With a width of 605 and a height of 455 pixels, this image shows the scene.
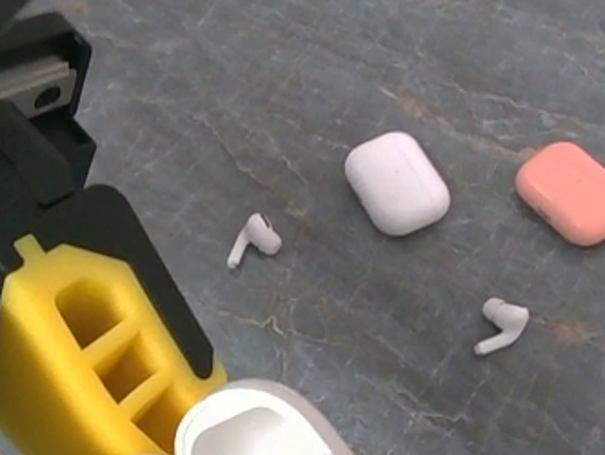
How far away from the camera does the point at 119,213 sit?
4.96 inches

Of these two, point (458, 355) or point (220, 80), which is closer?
point (458, 355)

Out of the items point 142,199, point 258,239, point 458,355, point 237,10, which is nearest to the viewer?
point 458,355

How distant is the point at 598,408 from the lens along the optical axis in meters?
0.332

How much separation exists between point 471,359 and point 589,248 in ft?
0.308

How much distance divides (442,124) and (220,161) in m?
0.133

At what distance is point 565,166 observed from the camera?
1.252 feet

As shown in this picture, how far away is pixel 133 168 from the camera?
1.383 ft

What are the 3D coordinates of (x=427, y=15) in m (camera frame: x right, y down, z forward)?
(0.083, -0.140, 0.475)

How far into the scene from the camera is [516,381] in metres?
0.341

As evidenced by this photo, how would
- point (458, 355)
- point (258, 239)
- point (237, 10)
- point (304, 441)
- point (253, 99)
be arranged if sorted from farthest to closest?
point (237, 10) → point (253, 99) → point (258, 239) → point (458, 355) → point (304, 441)

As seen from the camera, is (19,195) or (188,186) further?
(188,186)

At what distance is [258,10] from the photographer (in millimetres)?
485

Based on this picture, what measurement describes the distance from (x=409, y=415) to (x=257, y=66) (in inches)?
9.52

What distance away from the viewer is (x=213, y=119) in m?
0.438

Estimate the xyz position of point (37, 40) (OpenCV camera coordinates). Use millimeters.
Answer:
(-49, -34, 135)

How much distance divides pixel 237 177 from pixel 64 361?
304 mm

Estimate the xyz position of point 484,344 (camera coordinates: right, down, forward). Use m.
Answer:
(0.090, 0.058, 0.346)

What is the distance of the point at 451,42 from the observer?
1.512 ft

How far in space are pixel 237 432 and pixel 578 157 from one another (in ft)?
1.084

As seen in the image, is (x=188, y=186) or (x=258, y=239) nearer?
(x=258, y=239)

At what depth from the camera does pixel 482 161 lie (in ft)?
1.348

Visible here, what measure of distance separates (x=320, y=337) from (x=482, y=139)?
0.157 metres
